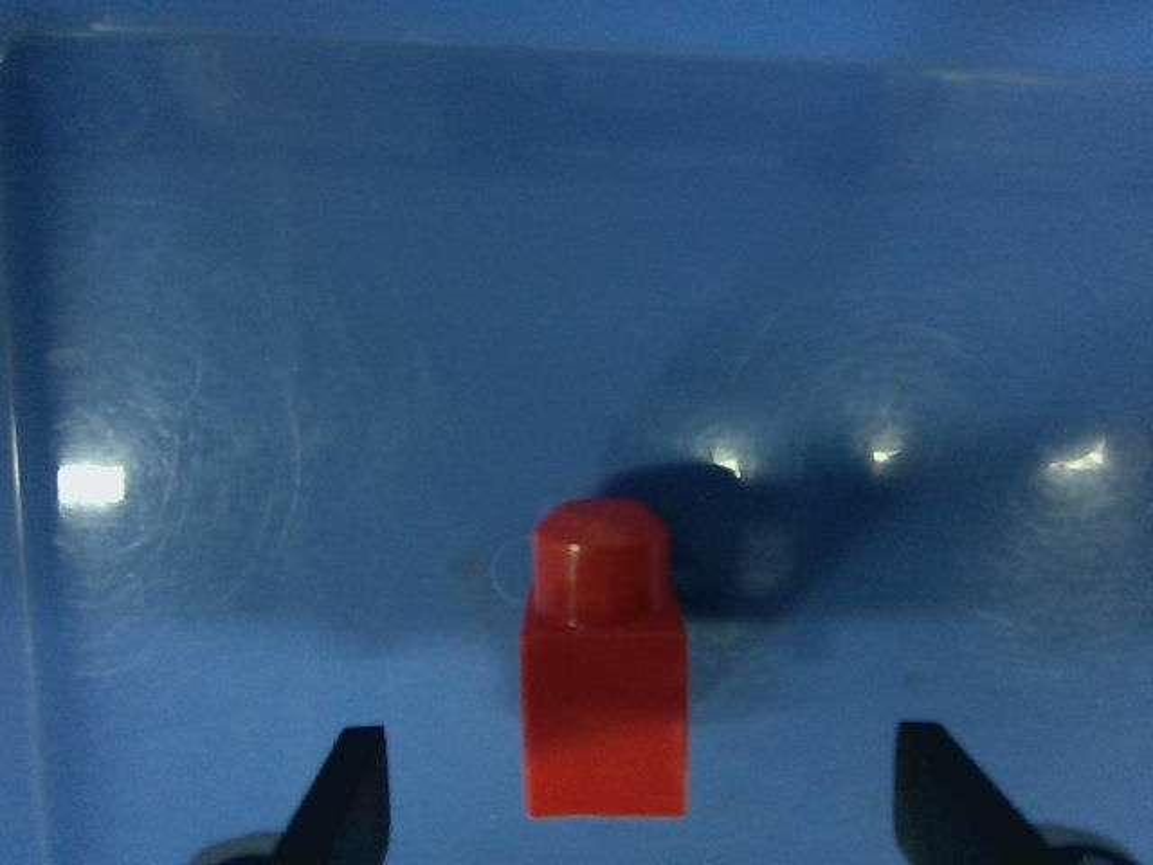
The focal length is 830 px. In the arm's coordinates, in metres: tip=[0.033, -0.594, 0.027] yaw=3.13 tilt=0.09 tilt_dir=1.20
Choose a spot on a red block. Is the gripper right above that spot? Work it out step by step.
Red block: at (602, 638)
Going straight down, the gripper lands at: (645, 735)
Offset right in the picture ≈ -0.008 m
Offset up in the picture ≈ 0.022 m
Picture right, in the arm's axes = (cos(yaw), sin(yaw)) = (cos(3.13), sin(3.13)) = (-1.000, 0.012)
Picture up, in the arm's axes = (-sin(yaw), cos(yaw)) = (-0.012, -1.000)
Move = offset right × picture right + offset up × picture up = -0.008 × (-1.000, 0.012) + 0.022 × (-0.012, -1.000) = (0.008, -0.022) m
Target = tip + move = (0.033, -0.594) + (0.008, -0.022) = (0.041, -0.616) m
Length of the move = √(0.008² + (-0.022)²) = 0.023 m
Lined up (within 0.02 m)? 0.023 ≥ 0.02, so no
